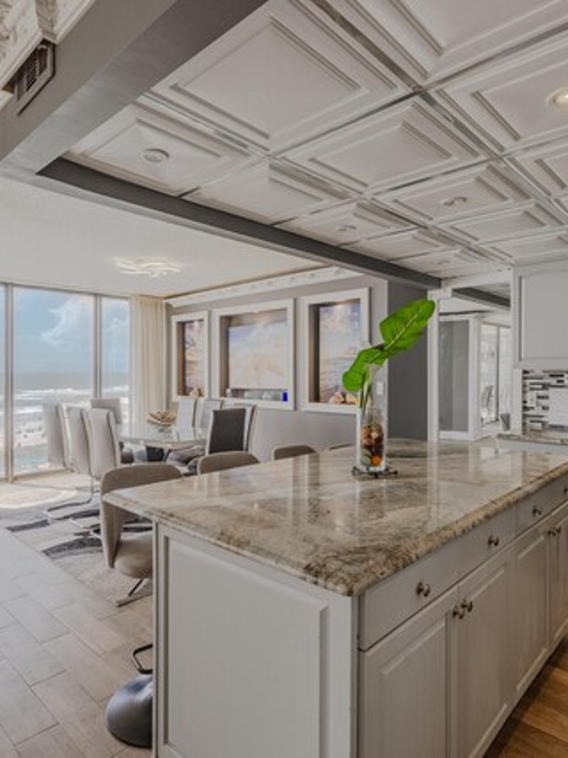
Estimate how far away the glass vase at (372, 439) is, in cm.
208.4
